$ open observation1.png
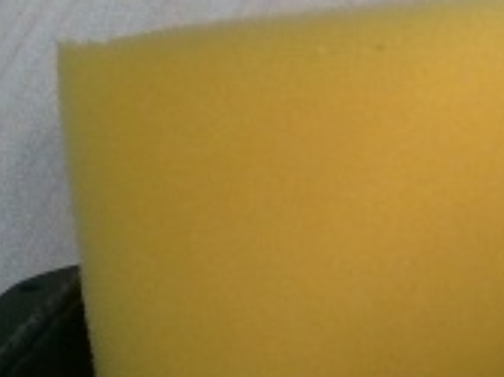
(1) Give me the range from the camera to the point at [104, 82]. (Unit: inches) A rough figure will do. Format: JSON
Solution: {"value_in": 3}
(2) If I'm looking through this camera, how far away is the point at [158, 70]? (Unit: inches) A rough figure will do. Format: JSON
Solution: {"value_in": 3}
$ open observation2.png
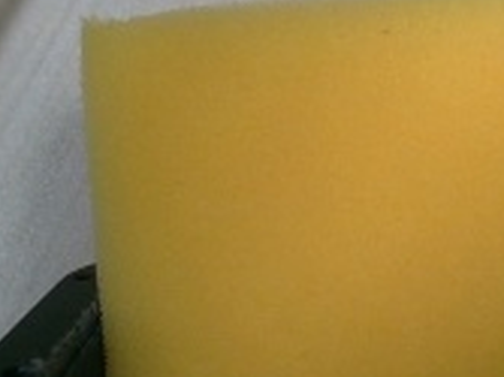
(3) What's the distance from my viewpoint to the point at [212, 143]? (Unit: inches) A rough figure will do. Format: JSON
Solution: {"value_in": 3}
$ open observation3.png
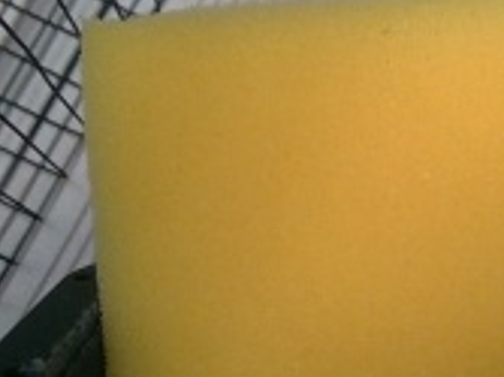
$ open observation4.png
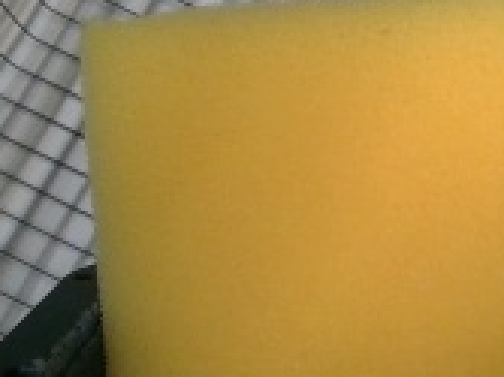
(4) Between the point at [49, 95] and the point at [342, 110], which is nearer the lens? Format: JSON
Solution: {"value": "point at [342, 110]"}
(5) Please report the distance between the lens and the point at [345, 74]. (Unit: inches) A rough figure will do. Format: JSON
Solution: {"value_in": 3}
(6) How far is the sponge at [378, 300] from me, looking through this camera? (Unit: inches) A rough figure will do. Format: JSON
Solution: {"value_in": 3}
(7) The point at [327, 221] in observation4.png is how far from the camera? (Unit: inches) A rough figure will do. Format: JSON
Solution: {"value_in": 3}
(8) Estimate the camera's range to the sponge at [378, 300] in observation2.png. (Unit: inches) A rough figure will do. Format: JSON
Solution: {"value_in": 3}
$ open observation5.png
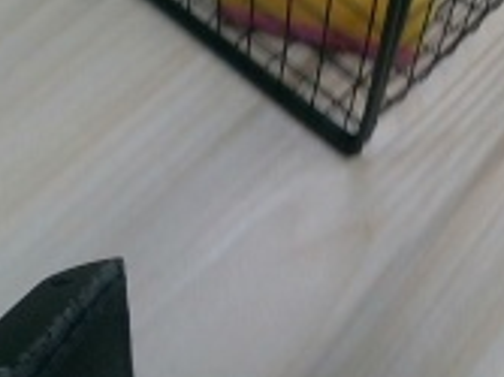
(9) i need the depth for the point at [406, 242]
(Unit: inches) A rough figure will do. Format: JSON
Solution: {"value_in": 7}
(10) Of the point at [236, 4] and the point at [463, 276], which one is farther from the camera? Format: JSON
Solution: {"value": "point at [236, 4]"}
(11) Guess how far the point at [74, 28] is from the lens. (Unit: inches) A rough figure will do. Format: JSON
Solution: {"value_in": 9}
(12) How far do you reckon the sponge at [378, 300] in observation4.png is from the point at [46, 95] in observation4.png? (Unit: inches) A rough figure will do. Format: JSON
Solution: {"value_in": 8}
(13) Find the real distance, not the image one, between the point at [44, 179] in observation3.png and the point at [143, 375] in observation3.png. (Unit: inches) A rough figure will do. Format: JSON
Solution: {"value_in": 5}
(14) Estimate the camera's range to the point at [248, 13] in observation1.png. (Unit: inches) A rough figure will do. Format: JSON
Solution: {"value_in": 4}
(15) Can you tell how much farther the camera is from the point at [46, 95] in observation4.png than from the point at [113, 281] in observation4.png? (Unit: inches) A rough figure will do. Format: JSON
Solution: {"value_in": 7}
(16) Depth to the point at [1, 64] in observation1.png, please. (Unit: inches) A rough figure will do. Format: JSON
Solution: {"value_in": 4}
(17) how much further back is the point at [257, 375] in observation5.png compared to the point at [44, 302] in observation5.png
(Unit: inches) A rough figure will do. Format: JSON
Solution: {"value_in": 4}
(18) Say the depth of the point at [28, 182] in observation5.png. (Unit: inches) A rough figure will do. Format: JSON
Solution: {"value_in": 8}
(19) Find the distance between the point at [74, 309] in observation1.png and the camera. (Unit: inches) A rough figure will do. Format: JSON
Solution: {"value_in": 3}
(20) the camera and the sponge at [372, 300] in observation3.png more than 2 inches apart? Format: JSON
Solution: {"value": true}
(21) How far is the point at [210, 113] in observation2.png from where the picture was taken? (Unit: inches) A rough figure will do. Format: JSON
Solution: {"value_in": 3}
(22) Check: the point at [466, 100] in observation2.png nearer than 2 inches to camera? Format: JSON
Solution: {"value": false}
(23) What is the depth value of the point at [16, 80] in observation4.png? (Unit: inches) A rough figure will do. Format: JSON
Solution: {"value_in": 10}
